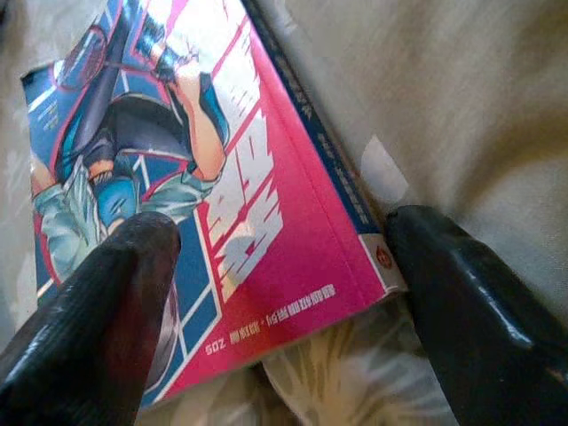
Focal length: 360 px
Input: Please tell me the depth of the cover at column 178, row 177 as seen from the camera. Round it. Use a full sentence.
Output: The depth of the cover at column 178, row 177 is 5 in.
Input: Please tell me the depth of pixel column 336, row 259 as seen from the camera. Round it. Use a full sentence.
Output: The depth of pixel column 336, row 259 is 4 in.
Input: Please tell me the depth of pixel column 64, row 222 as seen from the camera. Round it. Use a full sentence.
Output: The depth of pixel column 64, row 222 is 7 in.
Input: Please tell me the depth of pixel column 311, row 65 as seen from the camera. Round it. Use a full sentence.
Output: The depth of pixel column 311, row 65 is 4 in.
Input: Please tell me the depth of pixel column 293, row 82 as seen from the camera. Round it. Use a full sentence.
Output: The depth of pixel column 293, row 82 is 5 in.
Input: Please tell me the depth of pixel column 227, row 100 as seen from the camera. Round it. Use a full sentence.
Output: The depth of pixel column 227, row 100 is 5 in.
